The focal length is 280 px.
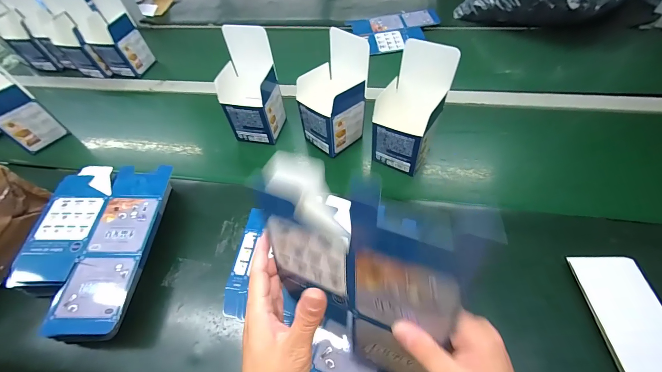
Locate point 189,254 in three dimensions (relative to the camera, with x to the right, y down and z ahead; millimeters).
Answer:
(-216, 104, 430)

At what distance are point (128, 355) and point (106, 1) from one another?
28.13 inches

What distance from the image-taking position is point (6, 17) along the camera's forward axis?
64.9cm

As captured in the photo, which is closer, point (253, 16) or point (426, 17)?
point (426, 17)

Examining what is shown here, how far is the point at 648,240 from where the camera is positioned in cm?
38.4

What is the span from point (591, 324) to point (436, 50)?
39.7cm

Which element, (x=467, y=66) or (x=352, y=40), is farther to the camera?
(x=467, y=66)

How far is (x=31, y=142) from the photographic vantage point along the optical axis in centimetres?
55.4

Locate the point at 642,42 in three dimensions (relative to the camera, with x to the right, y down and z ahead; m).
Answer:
(0.726, -0.335, 0.659)

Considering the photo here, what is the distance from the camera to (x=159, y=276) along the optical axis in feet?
1.343

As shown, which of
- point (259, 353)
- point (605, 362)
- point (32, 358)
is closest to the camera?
point (259, 353)

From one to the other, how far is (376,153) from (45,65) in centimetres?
87.0

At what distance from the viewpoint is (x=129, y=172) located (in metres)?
0.451

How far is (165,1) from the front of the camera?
2.858ft

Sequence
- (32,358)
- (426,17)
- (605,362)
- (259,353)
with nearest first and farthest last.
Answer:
(259,353) → (605,362) → (32,358) → (426,17)

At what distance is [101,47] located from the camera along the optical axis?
0.648 meters

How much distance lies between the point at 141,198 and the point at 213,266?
0.486ft

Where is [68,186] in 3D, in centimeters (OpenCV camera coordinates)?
(-41.3, 0.0, 44.5)

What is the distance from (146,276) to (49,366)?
0.154 meters

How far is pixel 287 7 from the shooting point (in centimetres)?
83.6

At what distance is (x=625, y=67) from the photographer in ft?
2.331

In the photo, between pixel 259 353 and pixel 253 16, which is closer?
pixel 259 353

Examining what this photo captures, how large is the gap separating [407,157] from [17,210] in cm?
59.2
